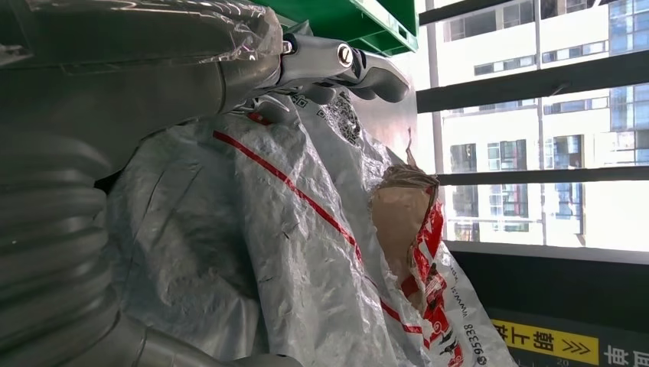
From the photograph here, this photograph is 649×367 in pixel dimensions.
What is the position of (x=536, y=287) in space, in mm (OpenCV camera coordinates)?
(159, 80, 246)

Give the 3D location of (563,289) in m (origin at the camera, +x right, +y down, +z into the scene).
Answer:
(0.174, 0.078, 0.237)

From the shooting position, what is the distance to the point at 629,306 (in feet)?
0.72

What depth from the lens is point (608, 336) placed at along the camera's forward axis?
225 mm

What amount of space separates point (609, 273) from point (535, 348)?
0.254 feet

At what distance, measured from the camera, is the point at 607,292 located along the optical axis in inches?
8.83

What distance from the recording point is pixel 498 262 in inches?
10.19

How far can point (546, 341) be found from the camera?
245mm

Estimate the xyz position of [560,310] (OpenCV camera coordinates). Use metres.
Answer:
(0.173, 0.095, 0.239)

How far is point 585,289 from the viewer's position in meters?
0.23

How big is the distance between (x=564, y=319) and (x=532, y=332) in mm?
25

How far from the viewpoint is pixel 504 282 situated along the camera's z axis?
0.26 meters

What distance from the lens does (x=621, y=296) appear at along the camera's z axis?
8.69 inches

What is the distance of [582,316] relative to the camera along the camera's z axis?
0.763 ft
